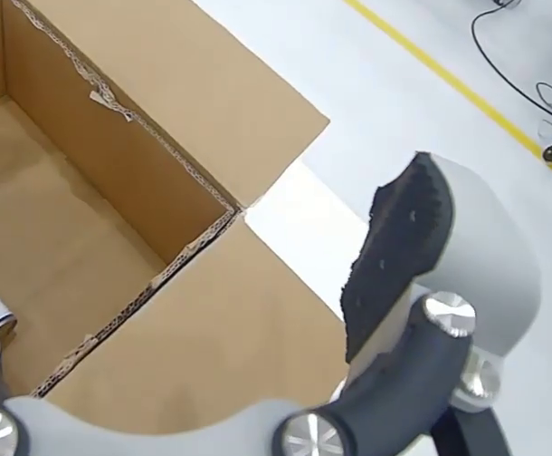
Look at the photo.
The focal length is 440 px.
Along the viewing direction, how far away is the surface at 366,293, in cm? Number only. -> 10.4
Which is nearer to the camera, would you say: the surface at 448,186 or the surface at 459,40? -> surface at 448,186
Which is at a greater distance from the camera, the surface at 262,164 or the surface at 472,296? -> surface at 262,164
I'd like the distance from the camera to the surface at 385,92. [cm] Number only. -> 192.9
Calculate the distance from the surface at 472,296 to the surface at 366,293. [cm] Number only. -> 2.1
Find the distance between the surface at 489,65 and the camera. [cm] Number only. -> 243.3
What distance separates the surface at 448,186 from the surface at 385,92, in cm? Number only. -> 196.8
